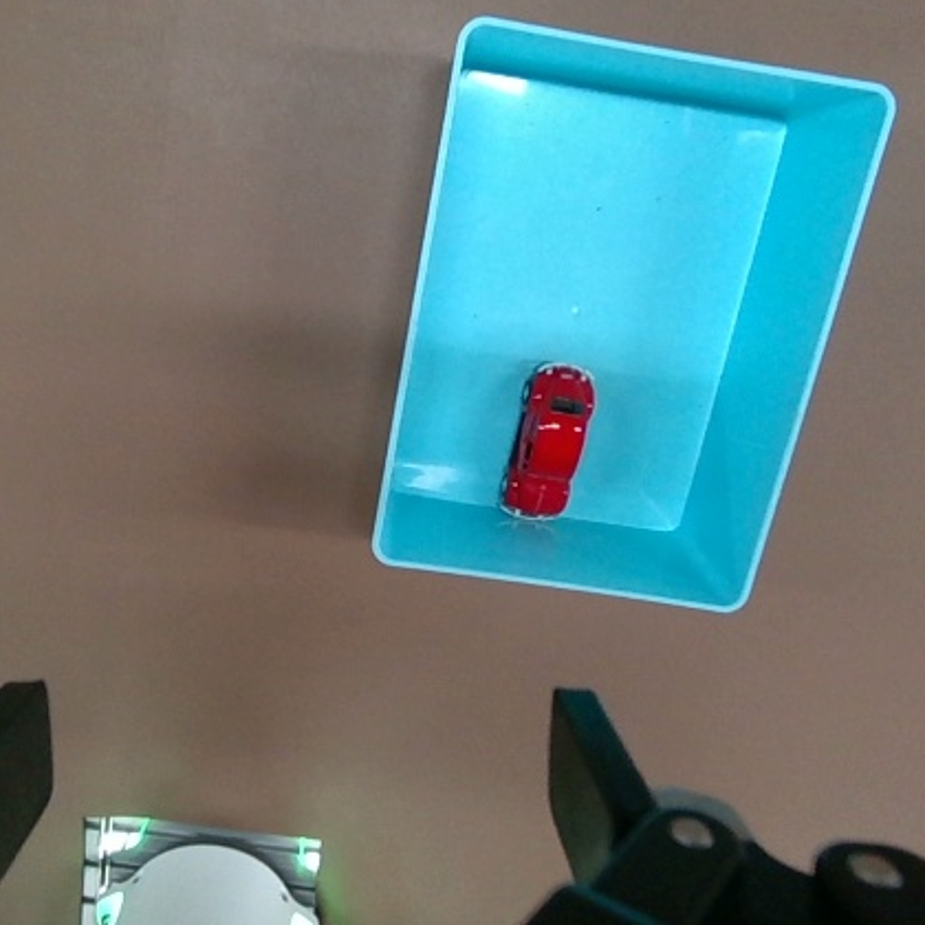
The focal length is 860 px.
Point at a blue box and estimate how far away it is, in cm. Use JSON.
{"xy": [800, 331], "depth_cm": 51.2}
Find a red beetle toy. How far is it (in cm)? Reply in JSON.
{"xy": [549, 441], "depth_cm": 57.2}
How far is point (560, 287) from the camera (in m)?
0.589
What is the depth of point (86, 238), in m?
0.578
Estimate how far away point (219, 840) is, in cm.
70.3
